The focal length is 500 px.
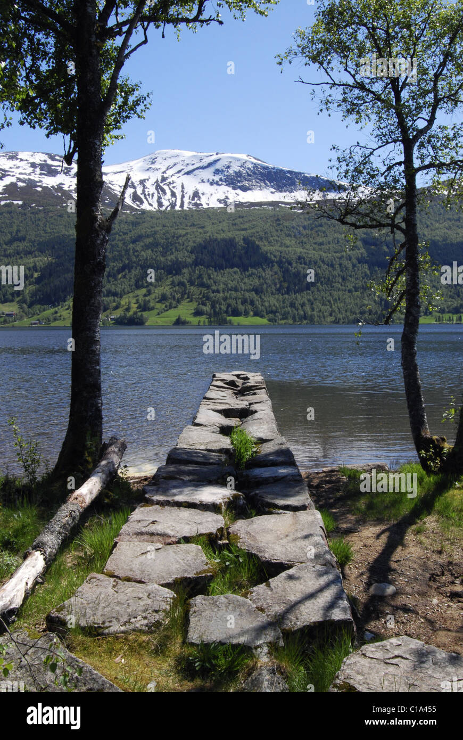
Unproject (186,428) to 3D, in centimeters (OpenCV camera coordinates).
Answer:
(-92, 119, 1018)

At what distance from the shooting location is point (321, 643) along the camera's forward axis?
368cm

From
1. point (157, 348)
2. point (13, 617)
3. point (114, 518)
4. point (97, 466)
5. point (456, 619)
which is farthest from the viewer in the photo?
point (157, 348)

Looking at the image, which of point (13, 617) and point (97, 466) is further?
point (97, 466)

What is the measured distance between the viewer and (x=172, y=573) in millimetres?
4438

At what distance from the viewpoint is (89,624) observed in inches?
145

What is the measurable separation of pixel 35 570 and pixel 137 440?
13508 mm

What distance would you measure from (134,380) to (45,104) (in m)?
28.0

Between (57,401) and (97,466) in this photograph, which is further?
(57,401)

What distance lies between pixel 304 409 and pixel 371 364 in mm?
26907

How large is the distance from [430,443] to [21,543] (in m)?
7.34

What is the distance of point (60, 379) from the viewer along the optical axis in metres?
38.0

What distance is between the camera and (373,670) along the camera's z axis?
3.32 meters

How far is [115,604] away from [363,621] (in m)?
2.45

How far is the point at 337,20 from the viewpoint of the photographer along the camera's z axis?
10.4m

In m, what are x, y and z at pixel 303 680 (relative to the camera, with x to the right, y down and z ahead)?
(0.47, 2.03, 3.27)

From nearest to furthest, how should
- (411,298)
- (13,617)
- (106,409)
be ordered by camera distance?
(13,617) < (411,298) < (106,409)

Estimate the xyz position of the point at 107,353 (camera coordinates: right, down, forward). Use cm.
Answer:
(-1745, -228, 7000)

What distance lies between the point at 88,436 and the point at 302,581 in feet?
16.1

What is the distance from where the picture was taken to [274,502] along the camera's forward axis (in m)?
6.21

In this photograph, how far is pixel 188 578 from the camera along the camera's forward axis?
14.5 feet

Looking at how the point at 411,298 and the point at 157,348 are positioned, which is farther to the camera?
the point at 157,348

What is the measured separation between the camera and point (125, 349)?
7794 cm
